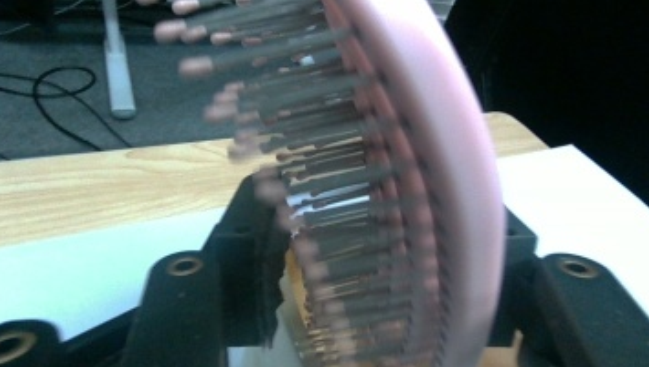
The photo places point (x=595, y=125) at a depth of 969 mm.
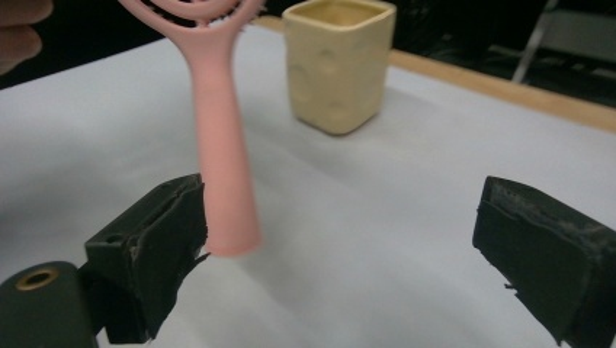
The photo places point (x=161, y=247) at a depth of 70 mm.
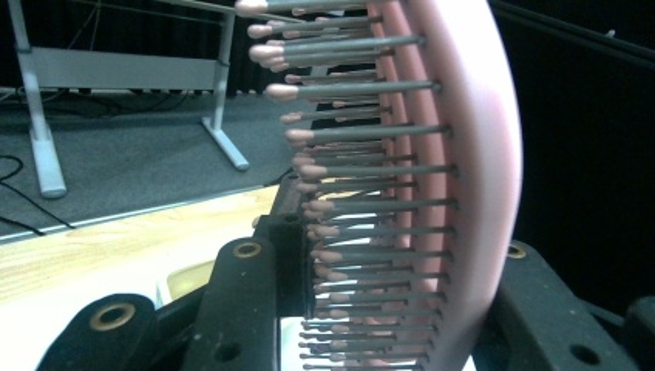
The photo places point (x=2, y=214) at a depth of 1074 mm.
